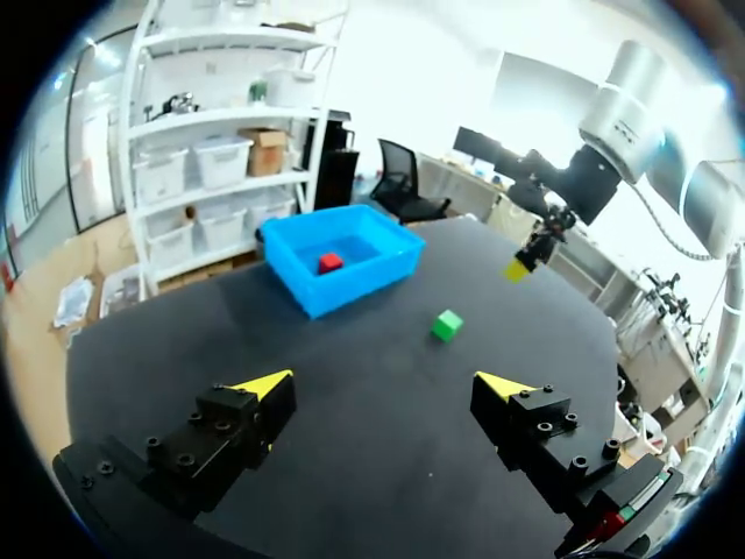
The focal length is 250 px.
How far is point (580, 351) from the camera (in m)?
0.41
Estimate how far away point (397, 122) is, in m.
2.20
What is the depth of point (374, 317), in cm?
35.4
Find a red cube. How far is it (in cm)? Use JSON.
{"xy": [332, 263], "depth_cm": 37.8}
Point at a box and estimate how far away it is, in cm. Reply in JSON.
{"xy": [305, 292], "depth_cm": 30.3}
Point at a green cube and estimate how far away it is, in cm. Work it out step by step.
Location: (445, 325)
Edges: (434, 338), (457, 314)
Size in the image = √((457 − 434)² + (338 − 314)²) = 33 px
Physical size ≈ 4.9 cm
Depth = focal length × physical size ÷ size in the image = 250 × 4.9 ÷ 33 = 37.1 cm
